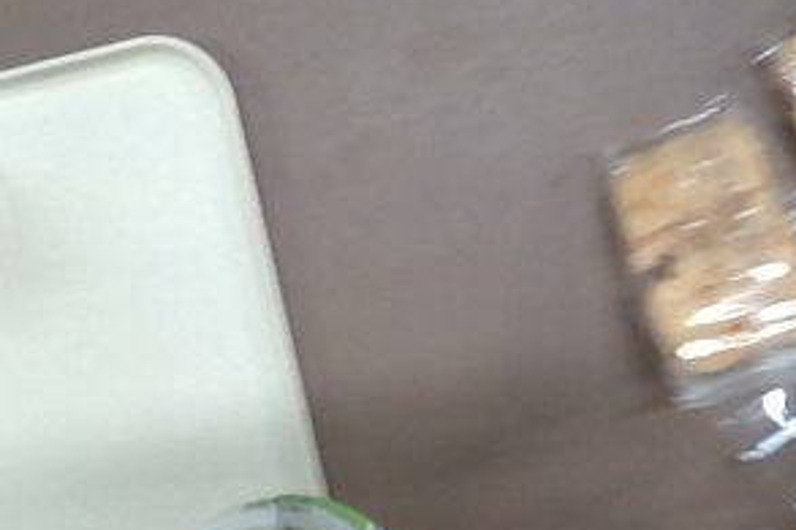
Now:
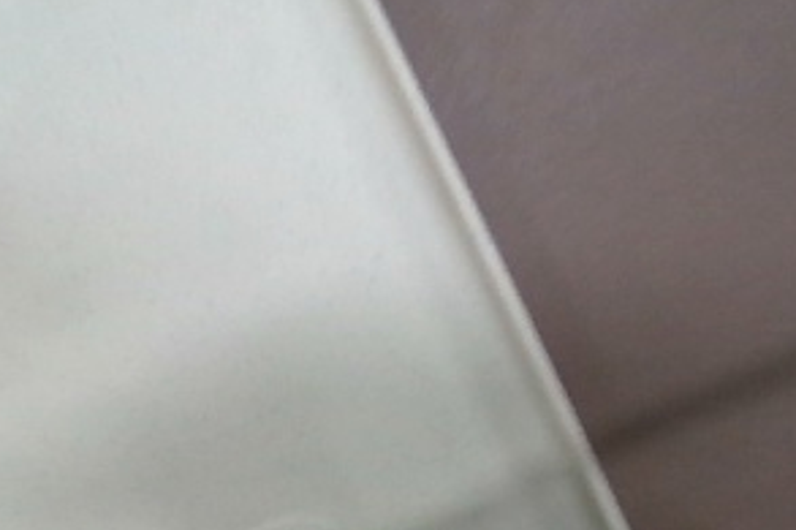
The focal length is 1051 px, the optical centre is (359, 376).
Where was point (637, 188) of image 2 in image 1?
[367, 292]
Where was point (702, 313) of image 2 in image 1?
[388, 368]
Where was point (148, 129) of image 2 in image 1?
[115, 195]
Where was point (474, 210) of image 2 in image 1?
[275, 283]
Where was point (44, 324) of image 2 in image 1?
[33, 286]
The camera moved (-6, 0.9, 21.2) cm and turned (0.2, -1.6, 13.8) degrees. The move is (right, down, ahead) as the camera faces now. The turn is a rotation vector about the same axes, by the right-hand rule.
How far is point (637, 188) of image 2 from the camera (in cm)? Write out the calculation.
Match in image 1: (367, 292)
Lens distortion: small
Corrected for the turn = (367, 292) rotated by (-0.2, 1.6, -13.8) degrees = (376, 293)
Parallax in x = 376 − 637 = -261 px
Pixels from centre = 376 − 359 = 17 px
Depth = (focal length × move right − pixels from centre × move ahead) / parallax = (1051 × (-6) − 17 × 21.2) / (-261) = (-6306 − 360.4) / (-261) = -6666.4 / (-261) = 25.5 cm
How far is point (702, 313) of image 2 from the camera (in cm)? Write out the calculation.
Match in image 1: (388, 368)
Lens distortion: small
Corrected for the turn = (388, 368) rotated by (-0.2, 1.6, -13.8) degrees = (415, 361)
Parallax in x = 415 − 702 = -287 px
Pixels from centre = 415 − 359 = 56 px
Depth = (focal length × move right − pixels from centre × move ahead) / parallax = (1051 × (-6) − 56 × 21.2) / (-287) = (-6306 − 1187.2) / (-287) = -7493.2 / (-287) = 26.1 cm
